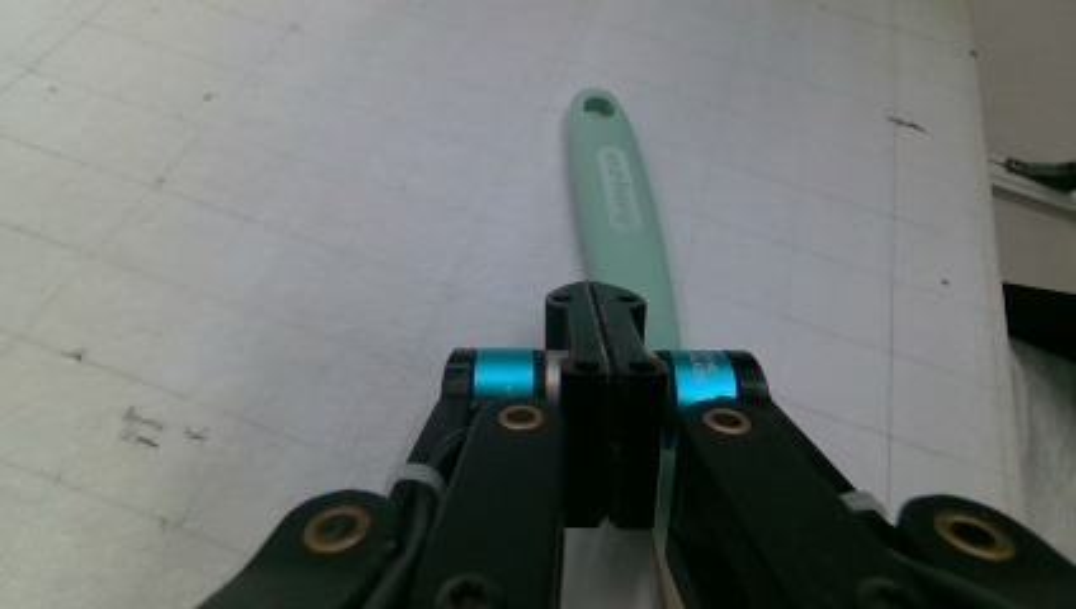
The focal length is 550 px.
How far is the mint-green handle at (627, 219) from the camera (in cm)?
12.7
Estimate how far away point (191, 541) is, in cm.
9.2
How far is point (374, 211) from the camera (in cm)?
12.6
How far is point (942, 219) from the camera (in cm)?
14.1
